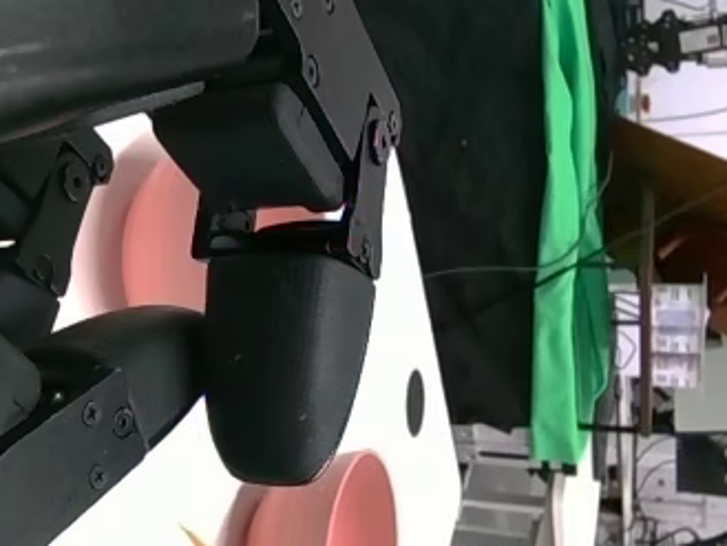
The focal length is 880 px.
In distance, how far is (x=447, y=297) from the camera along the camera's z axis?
1090 millimetres

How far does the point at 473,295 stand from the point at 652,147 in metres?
0.392

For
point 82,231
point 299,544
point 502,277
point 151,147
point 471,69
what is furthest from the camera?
point 502,277

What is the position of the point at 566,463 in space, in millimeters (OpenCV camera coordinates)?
(270, 255, 1202)

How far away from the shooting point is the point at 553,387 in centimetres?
113.5

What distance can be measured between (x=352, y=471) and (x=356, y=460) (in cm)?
1.4

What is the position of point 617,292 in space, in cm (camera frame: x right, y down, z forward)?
(33.0, 2.7, 118.7)

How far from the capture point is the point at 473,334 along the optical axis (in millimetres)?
1115

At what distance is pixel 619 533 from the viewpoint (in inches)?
127.32

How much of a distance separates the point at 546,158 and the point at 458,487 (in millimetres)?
365

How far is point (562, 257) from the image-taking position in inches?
41.04

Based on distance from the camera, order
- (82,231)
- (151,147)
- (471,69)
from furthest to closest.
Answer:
(471,69) > (151,147) > (82,231)

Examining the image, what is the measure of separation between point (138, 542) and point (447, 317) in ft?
2.574

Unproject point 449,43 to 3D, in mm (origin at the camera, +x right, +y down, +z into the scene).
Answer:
(89, -241, 936)

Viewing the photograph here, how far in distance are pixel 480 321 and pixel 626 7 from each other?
626mm

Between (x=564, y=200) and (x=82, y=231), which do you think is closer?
(x=82, y=231)

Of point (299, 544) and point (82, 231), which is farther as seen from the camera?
point (299, 544)

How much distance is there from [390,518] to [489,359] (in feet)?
2.049

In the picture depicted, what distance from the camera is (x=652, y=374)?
1172mm

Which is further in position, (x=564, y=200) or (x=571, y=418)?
(x=571, y=418)

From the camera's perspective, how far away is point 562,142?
0.978 meters

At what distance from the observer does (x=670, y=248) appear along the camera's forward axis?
1215 mm

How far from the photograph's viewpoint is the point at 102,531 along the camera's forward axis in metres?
0.327
